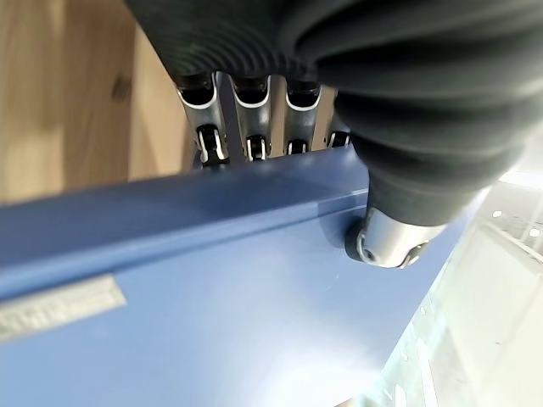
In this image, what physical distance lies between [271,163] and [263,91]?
0.170 feet

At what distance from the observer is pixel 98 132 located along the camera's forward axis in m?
0.380

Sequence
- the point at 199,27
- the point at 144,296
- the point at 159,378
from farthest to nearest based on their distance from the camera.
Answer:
1. the point at 159,378
2. the point at 144,296
3. the point at 199,27

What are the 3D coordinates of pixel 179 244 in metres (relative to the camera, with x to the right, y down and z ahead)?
(-0.028, 0.008, 0.078)

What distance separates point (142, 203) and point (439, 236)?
0.133 m

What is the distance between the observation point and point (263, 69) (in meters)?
0.074

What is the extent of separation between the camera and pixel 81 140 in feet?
1.227

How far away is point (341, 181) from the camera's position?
0.099 m

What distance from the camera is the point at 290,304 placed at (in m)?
0.117

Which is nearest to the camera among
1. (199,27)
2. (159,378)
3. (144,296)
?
(199,27)

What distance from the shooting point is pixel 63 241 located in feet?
0.233

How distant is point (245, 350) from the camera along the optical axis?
12.5 cm

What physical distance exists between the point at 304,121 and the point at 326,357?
144 millimetres

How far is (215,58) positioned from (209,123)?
6.8cm

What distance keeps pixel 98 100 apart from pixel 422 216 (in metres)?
0.436

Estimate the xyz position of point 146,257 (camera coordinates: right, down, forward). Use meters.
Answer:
(-0.036, 0.011, 0.075)

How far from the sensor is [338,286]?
12.3 cm

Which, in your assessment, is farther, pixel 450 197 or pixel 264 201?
pixel 264 201

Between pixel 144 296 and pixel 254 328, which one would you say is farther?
pixel 254 328

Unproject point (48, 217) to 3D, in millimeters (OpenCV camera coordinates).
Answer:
(-64, 0, 76)

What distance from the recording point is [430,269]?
152 millimetres

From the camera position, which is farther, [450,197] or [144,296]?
[144,296]
